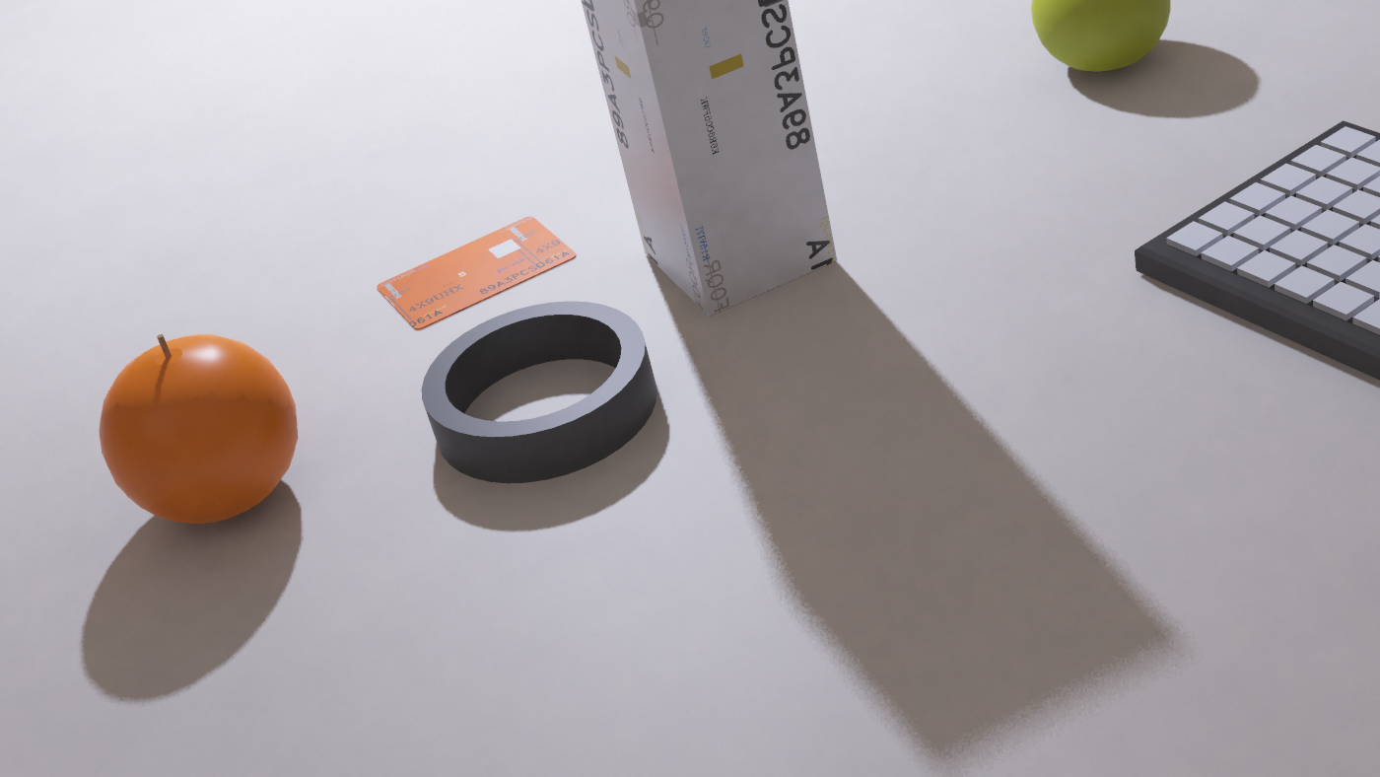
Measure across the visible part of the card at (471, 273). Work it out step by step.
True size ≈ 8.5 cm
Edge pixels: (396, 308), (555, 236)
Size in the image = sqrt((555 - 396)^2 + (308 - 236)^2) = 175 px
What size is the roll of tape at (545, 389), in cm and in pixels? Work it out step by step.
True size ≈ 9.3 cm
Edge pixels: (431, 428), (648, 356)
Size in the image = sqrt((648 - 431)^2 + (428 - 356)^2) = 229 px
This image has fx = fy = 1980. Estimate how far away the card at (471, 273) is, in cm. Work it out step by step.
Distance = focal length * true size / size in the image = 1980 * 8.5 / 175 = 96.2 cm
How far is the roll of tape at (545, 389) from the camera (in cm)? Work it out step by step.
Distance = focal length * true size / size in the image = 1980 * 9.3 / 229 = 80.4 cm
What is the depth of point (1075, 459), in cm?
74.3
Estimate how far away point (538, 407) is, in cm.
84.4
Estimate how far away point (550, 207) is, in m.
0.986
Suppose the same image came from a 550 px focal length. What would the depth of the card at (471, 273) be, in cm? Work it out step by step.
Distance = focal length * true size / size in the image = 550 * 8.5 / 175 = 26.7 cm
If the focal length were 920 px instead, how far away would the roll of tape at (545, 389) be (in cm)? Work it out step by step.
Distance = focal length * true size / size in the image = 920 * 9.3 / 229 = 37.4 cm
